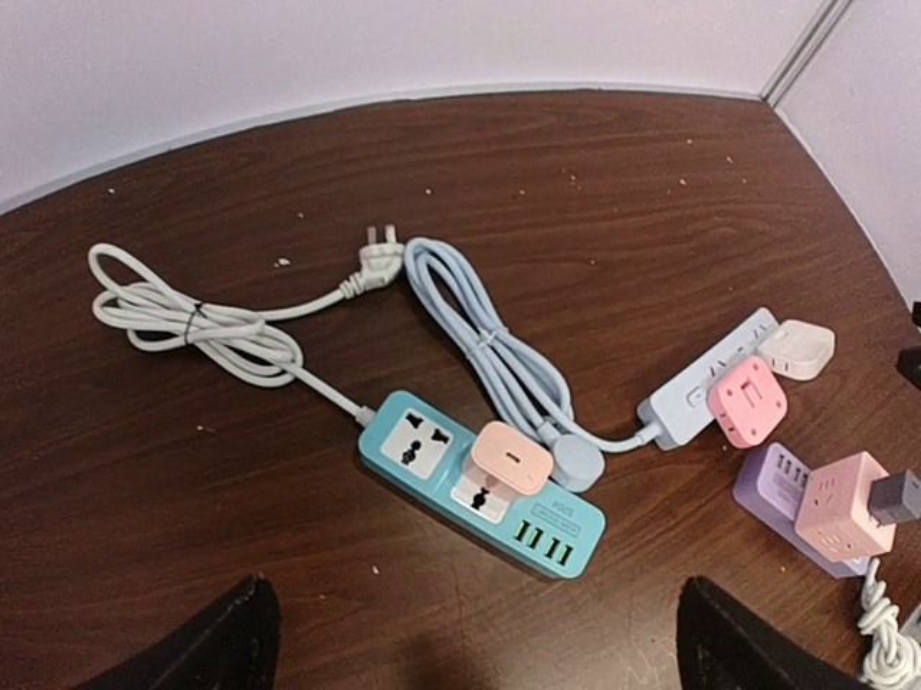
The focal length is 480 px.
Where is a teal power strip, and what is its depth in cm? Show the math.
Location: (410, 444)
Endpoints: (371, 421), (591, 555)
Size in pixels = sqrt((591 - 371)^2 + (555 - 421)^2) = 258 px
Physical size ≈ 15.8 cm
Distance = focal length * physical size / size in pixels = 480 * 15.8 / 258 = 29.4 cm
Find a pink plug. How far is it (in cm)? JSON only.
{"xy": [746, 401], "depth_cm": 32.3}
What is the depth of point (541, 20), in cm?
43.3
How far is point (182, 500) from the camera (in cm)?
27.4
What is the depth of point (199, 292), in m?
0.333
